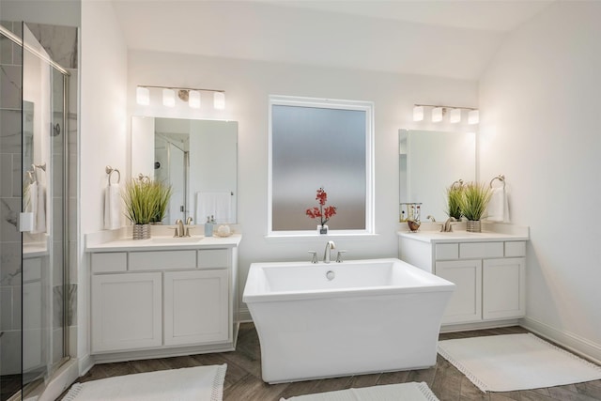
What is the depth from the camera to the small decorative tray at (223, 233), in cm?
259.5
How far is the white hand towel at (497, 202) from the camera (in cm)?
285.0
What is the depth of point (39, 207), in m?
1.67
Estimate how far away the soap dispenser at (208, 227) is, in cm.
261.9
